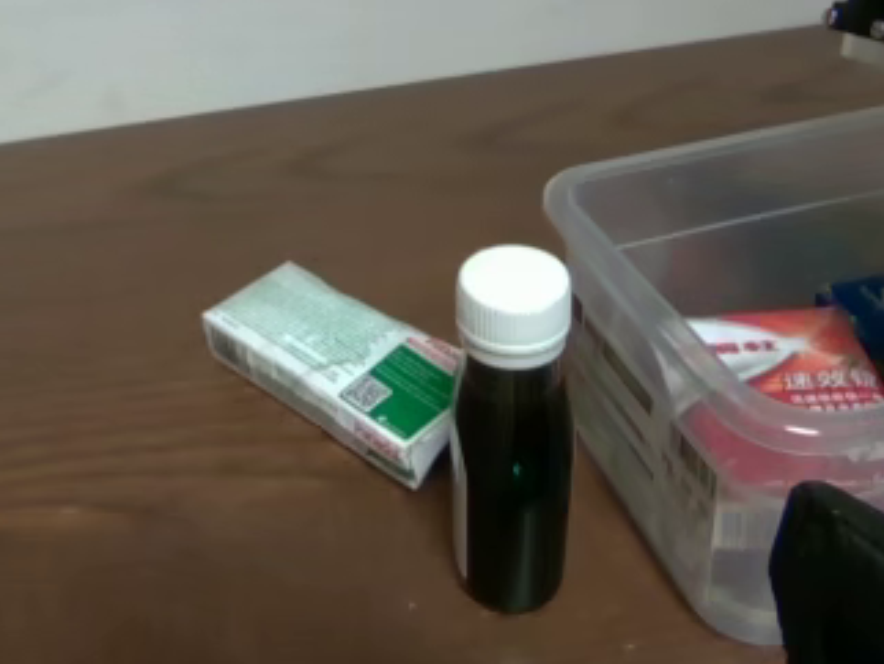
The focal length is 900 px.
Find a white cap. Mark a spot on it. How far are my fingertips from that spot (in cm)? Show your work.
Where the fingertips would meet: at (320, 533), depth ≈ 9.5 cm
White cap: at (514, 283), depth ≈ 22.9 cm
Ahead = object depth − fingertip depth = 22.9 − 9.5 = 13.4 cm
Right of the fingertips ≈ 4.8 cm
Down from the fingertips ≈ -1.7 cm
Total distance = √(ahead² + right² + down²) = √(13.4² + 4.8² + (-1.7)²) = 14.3 cm
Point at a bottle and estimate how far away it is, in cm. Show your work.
Location: (514, 440)
Edge pixels: (454, 429), (572, 429)
Apparent size = 572 − 454 = 118 px
Actual size ≈ 3.2 cm
Distance from the camera = focal length × actual size ÷ apparent size = 900 × 3.2 ÷ 118 = 24.4 cm
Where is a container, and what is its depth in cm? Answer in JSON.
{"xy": [720, 226], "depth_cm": 33.2}
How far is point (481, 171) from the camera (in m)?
0.51
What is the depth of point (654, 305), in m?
0.24
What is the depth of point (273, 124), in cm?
59.9
